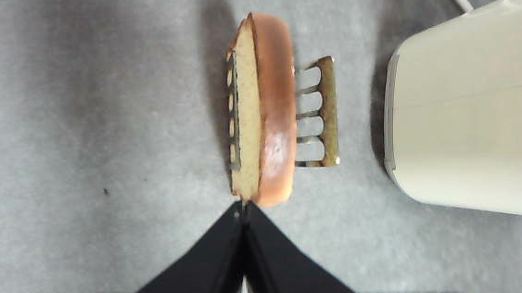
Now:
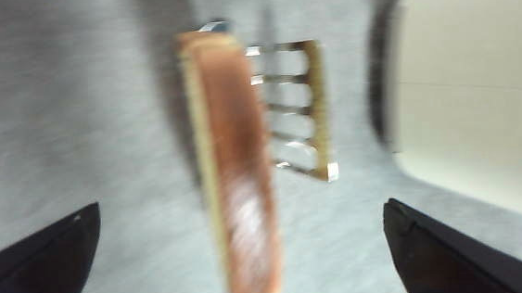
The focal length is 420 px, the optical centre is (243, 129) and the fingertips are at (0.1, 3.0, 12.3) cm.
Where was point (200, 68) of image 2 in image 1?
[252, 22]
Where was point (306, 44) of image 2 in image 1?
[321, 61]
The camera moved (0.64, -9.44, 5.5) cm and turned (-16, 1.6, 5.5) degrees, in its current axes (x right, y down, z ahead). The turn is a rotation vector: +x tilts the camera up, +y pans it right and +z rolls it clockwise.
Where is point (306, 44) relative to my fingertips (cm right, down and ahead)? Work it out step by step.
In image 1: (321, 61)
Lens distortion: small
Without the rotation = (321, 61) rotated by (16, -1.6, -5.5) degrees = (302, -75)
Disparity in y = -75 - 44 = -119 px
Pixels from centre = -75 - 129 = -204 px
Depth = (focal length × move down - pixels from centre × move ahead) / disparity = (420 × (-9.44) - (-204) × 5.5) / (-119) = (-3964.8 - (-1122)) / (-119) = -2842.8 / (-119) = 23.9 cm
Right of the camera = (x - centre x) × depth / focal length = (306 - 243) × 23.9 / 420 = 3.6 cm
Down from the camera = (y - centre y) × depth / focal length = (44 - 129) × 23.9 / 420 = -4.8 cm
From the fingertips = (right, down, depth) - fingertips = (3.6, -4.8, 23.9) - (0.1, 3.0, 12.3) = (3.5, -7.8, 11.6) cm
Between the fingers? no
